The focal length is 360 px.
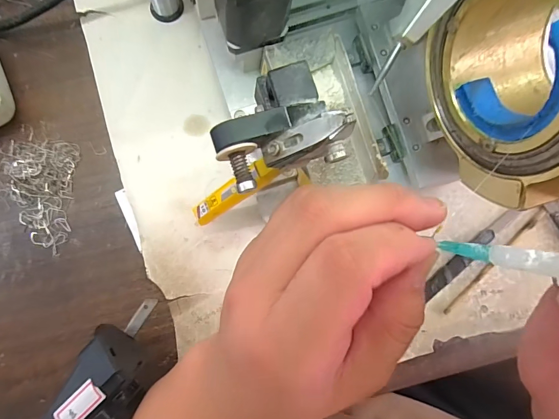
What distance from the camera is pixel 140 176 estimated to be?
27.1 centimetres

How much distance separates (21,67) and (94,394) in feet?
0.85

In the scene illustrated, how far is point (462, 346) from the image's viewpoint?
0.30 m

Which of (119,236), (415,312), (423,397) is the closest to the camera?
(415,312)

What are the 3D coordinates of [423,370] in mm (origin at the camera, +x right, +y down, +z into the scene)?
(112, 128, 294)

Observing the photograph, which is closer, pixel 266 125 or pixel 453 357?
pixel 266 125

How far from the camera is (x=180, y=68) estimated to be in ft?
0.94

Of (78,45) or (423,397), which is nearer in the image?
(78,45)

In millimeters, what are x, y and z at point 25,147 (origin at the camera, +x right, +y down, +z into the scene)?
(-202, -50, 264)

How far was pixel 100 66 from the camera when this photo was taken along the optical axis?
279mm

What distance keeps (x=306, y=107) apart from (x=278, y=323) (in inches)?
3.86

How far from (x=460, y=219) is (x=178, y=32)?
0.28 m

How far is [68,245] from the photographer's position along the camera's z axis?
0.27m

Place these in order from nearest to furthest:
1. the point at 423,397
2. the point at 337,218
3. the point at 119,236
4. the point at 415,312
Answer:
the point at 337,218, the point at 415,312, the point at 119,236, the point at 423,397

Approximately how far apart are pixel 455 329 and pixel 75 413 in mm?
278

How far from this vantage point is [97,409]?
0.20 metres

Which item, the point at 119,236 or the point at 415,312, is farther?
the point at 119,236

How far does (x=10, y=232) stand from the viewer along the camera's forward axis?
26.5 cm

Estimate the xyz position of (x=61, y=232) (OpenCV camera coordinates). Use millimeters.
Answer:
(-175, 18, 269)

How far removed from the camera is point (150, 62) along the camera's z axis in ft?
0.93

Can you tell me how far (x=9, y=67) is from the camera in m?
0.27

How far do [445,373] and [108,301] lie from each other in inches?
10.80

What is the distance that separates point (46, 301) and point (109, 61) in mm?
200
